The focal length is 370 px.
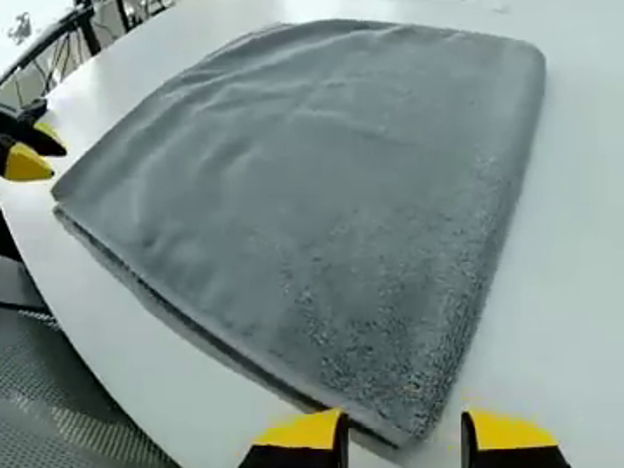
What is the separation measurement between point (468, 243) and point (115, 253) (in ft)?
0.73

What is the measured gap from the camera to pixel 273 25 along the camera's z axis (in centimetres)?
43.4

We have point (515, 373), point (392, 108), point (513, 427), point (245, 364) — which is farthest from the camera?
point (392, 108)

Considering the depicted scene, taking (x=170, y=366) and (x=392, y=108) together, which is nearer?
(x=170, y=366)

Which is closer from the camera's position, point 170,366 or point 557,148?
point 170,366

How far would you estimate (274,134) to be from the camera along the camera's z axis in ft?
0.85

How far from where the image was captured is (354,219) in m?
0.20

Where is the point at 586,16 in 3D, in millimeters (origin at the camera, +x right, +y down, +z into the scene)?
(395, -353, 370)

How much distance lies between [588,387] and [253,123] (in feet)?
0.90

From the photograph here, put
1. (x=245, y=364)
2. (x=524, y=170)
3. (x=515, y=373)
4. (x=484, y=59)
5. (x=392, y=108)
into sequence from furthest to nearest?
1. (x=484, y=59)
2. (x=392, y=108)
3. (x=524, y=170)
4. (x=245, y=364)
5. (x=515, y=373)

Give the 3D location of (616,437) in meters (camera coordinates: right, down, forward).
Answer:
(0.124, 0.089, 0.096)

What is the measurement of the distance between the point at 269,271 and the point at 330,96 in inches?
6.39

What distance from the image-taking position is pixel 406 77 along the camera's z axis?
282 mm

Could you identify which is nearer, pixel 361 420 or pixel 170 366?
pixel 361 420

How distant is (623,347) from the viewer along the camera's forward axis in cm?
11.8

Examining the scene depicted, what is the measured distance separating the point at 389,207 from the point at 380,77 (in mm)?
151

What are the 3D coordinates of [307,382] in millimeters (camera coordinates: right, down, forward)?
(-4, 63, 149)

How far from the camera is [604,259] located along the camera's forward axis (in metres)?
0.15

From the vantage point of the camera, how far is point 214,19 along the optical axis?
531 mm

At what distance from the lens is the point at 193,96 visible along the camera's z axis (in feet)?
1.10

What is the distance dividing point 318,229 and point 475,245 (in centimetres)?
8.3

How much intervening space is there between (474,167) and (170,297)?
19.3cm

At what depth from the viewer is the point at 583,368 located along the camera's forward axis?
0.12 m
